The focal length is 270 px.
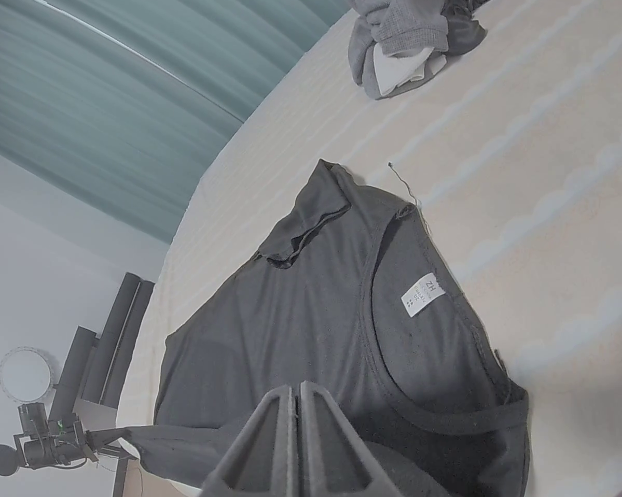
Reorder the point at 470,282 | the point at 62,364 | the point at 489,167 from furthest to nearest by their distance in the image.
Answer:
the point at 62,364
the point at 489,167
the point at 470,282

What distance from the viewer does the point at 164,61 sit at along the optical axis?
125.5 cm

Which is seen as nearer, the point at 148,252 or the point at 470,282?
the point at 470,282

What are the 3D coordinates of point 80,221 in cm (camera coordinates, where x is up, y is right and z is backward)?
(26.1, -217.4, -202.2)

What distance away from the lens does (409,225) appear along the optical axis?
0.232 meters

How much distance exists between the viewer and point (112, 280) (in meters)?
2.124

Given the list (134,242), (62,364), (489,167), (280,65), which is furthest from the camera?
(134,242)

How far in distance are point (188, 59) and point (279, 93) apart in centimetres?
78.0

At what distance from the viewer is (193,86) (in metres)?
1.403

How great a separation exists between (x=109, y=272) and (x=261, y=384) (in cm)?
259.5

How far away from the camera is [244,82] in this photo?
55.54 inches

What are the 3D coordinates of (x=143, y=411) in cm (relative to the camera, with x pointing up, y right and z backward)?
(-41.0, -41.1, -53.5)

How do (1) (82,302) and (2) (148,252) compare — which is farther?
(2) (148,252)

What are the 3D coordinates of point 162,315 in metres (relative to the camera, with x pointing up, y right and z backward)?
(-0.219, -0.478, -0.778)

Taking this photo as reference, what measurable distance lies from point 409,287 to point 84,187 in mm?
2826

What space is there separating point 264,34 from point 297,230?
1.441 meters

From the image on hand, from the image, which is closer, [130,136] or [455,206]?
[455,206]

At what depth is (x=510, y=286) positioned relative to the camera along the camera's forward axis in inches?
5.94

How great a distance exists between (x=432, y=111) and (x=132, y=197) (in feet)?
8.332

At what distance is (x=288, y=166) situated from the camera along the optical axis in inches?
20.47

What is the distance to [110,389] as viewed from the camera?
1668mm

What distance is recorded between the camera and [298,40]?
1236 mm

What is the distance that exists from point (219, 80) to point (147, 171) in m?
0.993
